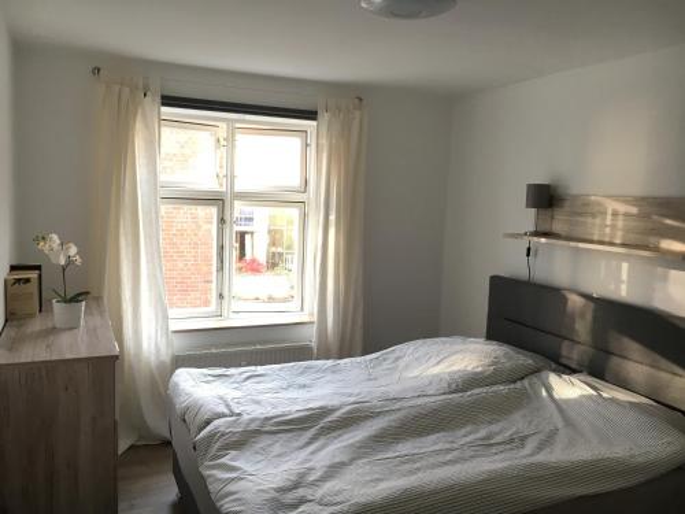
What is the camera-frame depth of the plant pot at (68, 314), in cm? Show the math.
Edge pixels: (52, 314), (84, 314)
Physical size across the line of sight ≈ 15.4 cm
Size in pixels = 84 - 52 = 32 px
Focal length ≈ 550 px
Distance = focal length × physical size / size in pixels = 550 × 15.4 / 32 = 264.7 cm
